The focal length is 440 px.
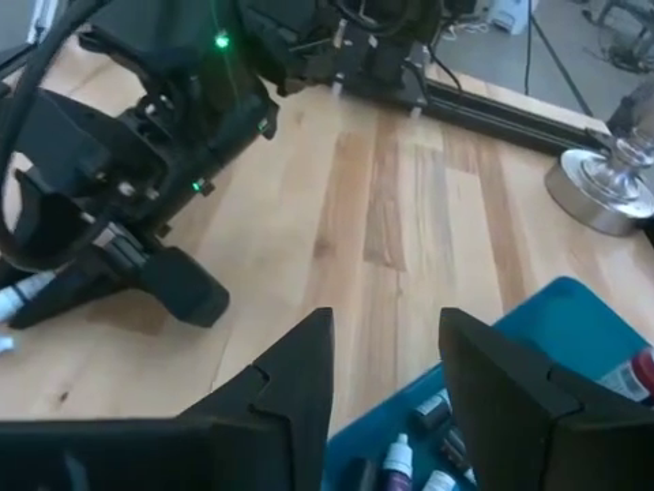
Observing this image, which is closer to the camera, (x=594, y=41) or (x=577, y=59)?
(x=577, y=59)

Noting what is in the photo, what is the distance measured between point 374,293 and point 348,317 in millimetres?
35

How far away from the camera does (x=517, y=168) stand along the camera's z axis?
0.559 metres

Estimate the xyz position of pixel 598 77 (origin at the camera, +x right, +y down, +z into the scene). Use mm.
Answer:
(2254, -1394, 3565)

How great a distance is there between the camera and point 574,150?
55.7cm

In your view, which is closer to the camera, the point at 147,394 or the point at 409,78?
the point at 147,394

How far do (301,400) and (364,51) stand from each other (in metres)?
0.570

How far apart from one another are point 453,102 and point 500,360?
1.925 feet

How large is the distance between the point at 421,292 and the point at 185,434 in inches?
13.86

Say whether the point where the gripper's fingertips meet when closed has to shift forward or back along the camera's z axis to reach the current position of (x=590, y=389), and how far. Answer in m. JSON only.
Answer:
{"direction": "back", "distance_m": 0.044}

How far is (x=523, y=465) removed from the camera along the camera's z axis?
0.214 feet

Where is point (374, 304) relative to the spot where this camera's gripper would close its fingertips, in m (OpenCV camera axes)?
(0.023, 0.028, 0.244)

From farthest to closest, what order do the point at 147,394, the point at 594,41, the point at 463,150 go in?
the point at 594,41, the point at 463,150, the point at 147,394

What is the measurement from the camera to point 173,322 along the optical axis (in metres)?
0.300

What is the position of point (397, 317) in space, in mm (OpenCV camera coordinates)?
(56, 57, 350)

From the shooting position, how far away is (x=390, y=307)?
355mm

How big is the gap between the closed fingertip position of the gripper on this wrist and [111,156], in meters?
0.169

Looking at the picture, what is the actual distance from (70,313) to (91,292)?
22 millimetres

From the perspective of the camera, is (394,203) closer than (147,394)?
No

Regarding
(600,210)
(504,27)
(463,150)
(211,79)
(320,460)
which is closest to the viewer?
(320,460)

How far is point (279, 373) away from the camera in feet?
0.238

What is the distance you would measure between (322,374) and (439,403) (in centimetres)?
22.8

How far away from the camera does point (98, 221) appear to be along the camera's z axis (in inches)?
9.67

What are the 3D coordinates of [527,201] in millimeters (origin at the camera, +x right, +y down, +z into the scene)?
(238, -52, 514)

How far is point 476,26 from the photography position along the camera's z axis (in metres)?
3.534

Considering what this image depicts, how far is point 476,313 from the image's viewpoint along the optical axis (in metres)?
0.374

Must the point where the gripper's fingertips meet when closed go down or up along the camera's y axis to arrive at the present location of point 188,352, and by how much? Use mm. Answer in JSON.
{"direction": "down", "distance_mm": 50}
